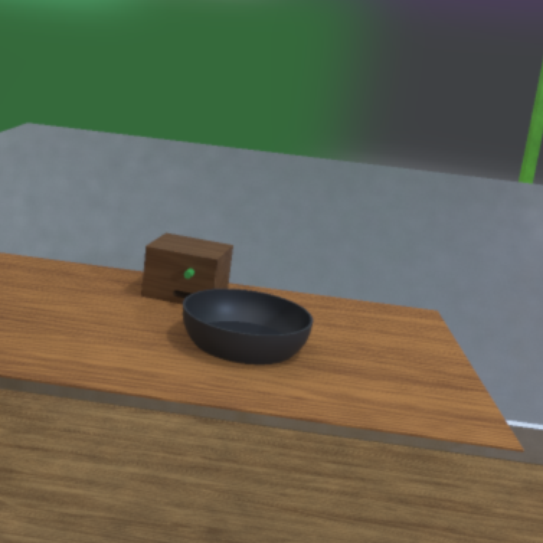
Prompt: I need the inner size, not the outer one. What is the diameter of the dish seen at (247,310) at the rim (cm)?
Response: 9.3

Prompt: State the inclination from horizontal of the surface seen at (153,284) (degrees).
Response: 90

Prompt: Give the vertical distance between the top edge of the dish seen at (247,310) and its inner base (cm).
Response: 2.4

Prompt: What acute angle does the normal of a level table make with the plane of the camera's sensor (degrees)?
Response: 16

